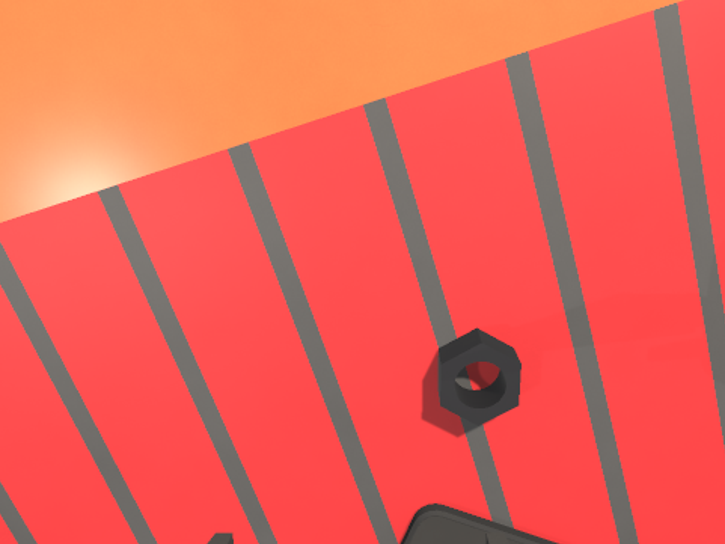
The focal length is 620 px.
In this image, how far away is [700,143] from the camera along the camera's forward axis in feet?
0.76

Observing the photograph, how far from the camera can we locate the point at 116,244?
0.836 feet

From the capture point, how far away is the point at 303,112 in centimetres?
23.8

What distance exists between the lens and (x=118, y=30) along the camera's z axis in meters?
0.23

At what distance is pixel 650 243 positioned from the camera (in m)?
0.24

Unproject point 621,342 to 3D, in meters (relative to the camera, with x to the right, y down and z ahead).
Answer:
(0.110, 0.030, 0.254)

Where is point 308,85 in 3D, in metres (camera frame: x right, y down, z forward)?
(-0.020, -0.069, 0.235)

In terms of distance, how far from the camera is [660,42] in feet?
0.73

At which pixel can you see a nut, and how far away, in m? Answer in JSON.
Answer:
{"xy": [489, 395], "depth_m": 0.255}

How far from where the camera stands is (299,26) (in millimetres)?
230

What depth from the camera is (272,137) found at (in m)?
0.24
